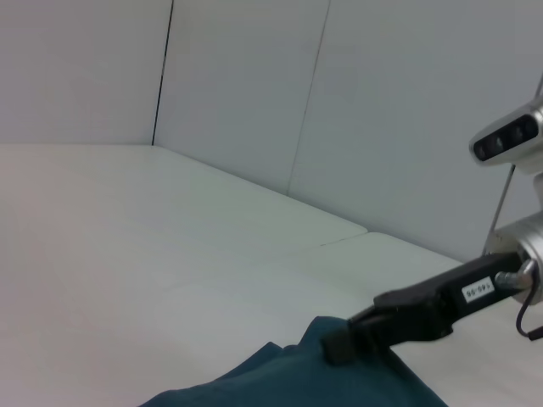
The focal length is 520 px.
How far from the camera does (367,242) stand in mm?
850

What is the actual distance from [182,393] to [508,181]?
2.087 ft

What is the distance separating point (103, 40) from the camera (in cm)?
103.9

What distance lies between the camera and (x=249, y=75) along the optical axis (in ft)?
3.474

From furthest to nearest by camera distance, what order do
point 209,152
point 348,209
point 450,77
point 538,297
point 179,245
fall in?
point 209,152 > point 348,209 > point 450,77 > point 179,245 > point 538,297

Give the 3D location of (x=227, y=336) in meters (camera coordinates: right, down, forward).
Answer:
(-0.034, 0.116, 0.462)

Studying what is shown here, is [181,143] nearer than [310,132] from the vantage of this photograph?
No

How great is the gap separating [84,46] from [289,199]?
0.497 m

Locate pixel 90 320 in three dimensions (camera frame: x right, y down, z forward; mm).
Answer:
(-149, 97, 442)

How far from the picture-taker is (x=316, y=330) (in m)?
0.473

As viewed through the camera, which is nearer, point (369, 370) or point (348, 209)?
point (369, 370)

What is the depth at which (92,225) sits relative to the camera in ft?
2.162

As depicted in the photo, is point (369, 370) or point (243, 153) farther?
point (243, 153)

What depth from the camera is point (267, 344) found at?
0.457m

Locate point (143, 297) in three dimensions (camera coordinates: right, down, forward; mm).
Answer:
(-118, 87, 500)

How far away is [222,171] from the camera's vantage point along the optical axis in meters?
1.119

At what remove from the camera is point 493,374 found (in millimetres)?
501

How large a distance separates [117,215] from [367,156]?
45.5 centimetres

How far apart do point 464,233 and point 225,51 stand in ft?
1.972

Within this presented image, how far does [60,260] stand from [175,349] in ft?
0.628

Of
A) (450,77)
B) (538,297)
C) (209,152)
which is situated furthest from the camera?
(209,152)

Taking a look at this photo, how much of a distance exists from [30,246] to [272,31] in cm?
65.1

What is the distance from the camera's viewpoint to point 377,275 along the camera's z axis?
0.700 meters
